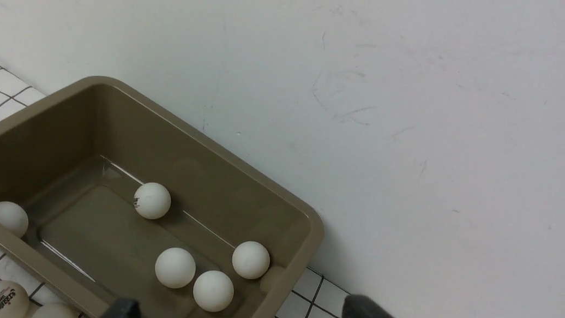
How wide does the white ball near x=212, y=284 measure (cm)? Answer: 3.9 cm
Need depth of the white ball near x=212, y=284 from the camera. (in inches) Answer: 18.9 in
